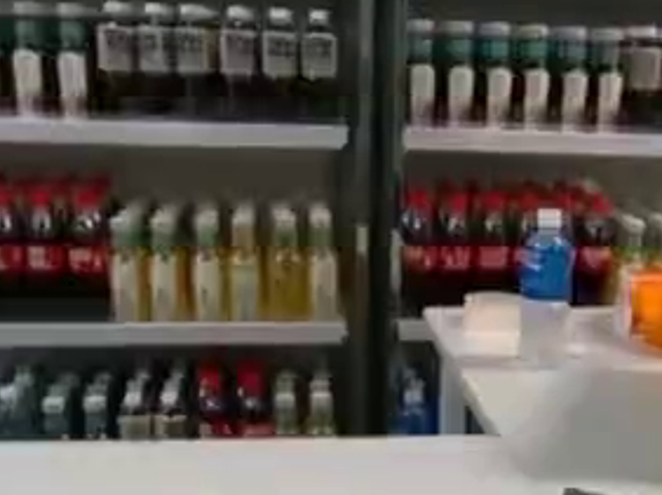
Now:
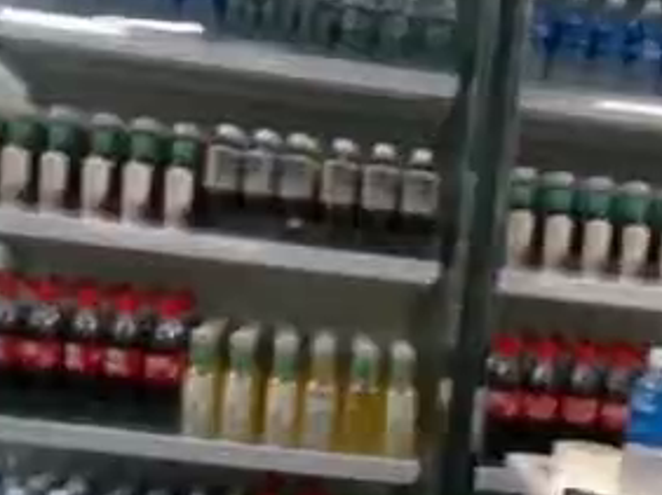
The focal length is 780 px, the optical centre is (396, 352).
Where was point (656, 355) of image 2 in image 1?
[545, 216]
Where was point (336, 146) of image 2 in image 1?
[229, 14]
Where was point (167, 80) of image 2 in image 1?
out of view
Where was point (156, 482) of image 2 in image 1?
[99, 362]
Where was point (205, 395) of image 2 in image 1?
[132, 281]
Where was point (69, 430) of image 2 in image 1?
[6, 330]
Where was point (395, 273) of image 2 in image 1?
[305, 141]
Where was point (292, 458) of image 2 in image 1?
[226, 331]
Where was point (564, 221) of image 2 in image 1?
[466, 72]
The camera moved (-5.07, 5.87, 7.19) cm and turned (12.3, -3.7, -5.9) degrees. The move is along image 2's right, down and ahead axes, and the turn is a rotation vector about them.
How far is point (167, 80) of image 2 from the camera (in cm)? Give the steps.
Match in image 1: out of view, so can't triangulate
Estimated depth ≈ 153.4 cm
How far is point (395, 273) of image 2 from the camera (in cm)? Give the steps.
Match in image 1: (305, 141)
Lens distortion: small
Without the rotation = (305, 141) rotated by (-12.3, 3.7, 5.9) degrees = (371, 308)
Shift in y = 308 - 273 = 35 px
Pixels from centre = 308 - 352 = -44 px
Depth = (focal length · move down - pixels from centre · move ahead) / shift = (780 · 5.87 - (-44) · 7.19) / 35 = (4578.6 - (-316.36)) / 35 = 4894.96 / 35 = 139.9 cm
